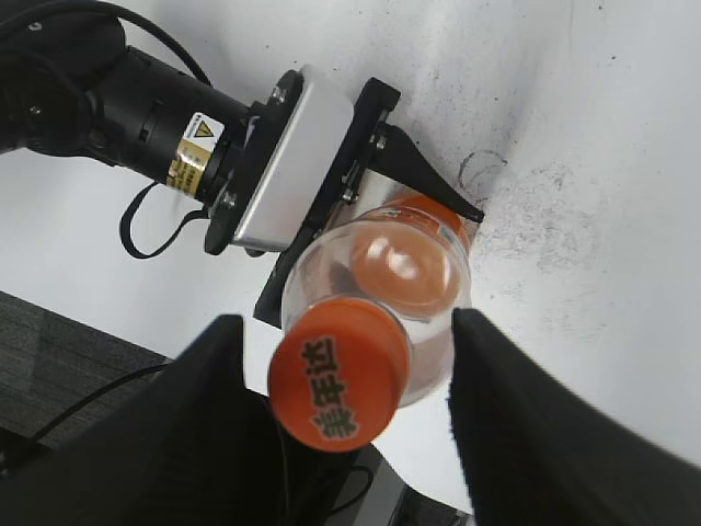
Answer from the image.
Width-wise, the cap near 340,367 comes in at 26 mm.
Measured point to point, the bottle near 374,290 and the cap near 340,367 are 43 mm apart.
